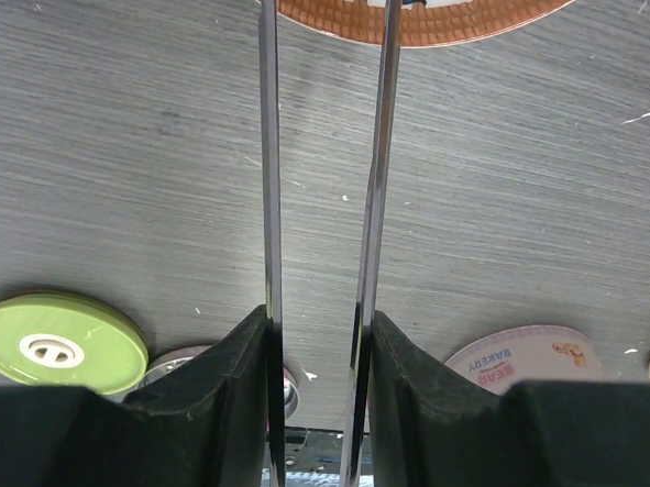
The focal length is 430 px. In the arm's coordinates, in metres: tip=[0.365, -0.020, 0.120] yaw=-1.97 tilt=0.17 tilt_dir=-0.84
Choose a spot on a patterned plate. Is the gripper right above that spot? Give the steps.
Patterned plate: pixel (422, 22)
Spot straight below the gripper: (306, 164)
Error right in the image ≈ 0.041 m
Error up in the image ≈ 0.076 m
Image right, in the arm's axes = (cos(yaw), sin(yaw)) = (cos(-1.97), sin(-1.97)) = (-0.389, -0.921)
Image up, in the arm's axes = (-sin(yaw), cos(yaw)) = (0.921, -0.389)
Move = error right × image right + error up × image up = 0.041 × (-0.389, -0.921) + 0.076 × (0.921, -0.389) = (0.054, -0.067) m
New position = tip + move = (0.365, -0.020) + (0.054, -0.067) = (0.419, -0.087) m
Length of the move = √(0.054² + (-0.067)²) = 0.086 m
Lined up (within 0.02 m)? 0.086 ≥ 0.02, so no
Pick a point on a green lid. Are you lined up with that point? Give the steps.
Green lid: pixel (59, 344)
Spot straight below the gripper: (306, 164)
Error right in the image ≈ -0.179 m
Error up in the image ≈ -0.137 m
Image right, in the arm's axes = (cos(yaw), sin(yaw)) = (cos(-1.97), sin(-1.97)) = (-0.389, -0.921)
Image up, in the arm's axes = (-sin(yaw), cos(yaw)) = (0.921, -0.389)
Move = error right × image right + error up × image up = -0.179 × (-0.389, -0.921) + (-0.137) × (0.921, -0.389) = (-0.057, 0.218) m
New position = tip + move = (0.365, -0.020) + (-0.057, 0.218) = (0.308, 0.198) m
Length of the move = √((-0.057)² + 0.218²) = 0.225 m
Lined up (within 0.02 m)? 0.225 ≥ 0.02, so no
